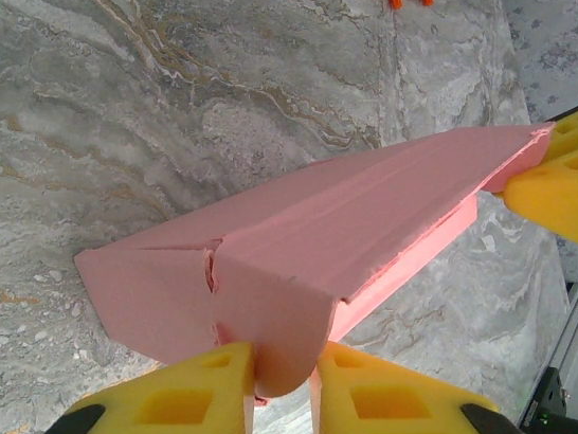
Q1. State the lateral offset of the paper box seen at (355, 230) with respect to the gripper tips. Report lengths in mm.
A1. 20 millimeters to the right

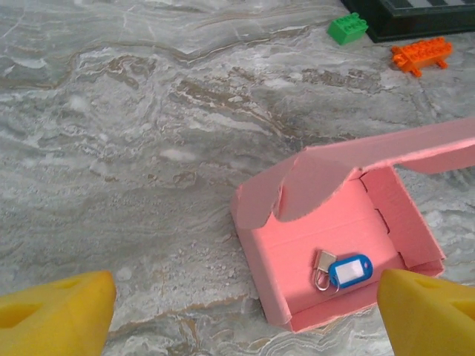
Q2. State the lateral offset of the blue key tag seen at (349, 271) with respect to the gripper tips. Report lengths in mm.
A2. 91 millimeters to the right

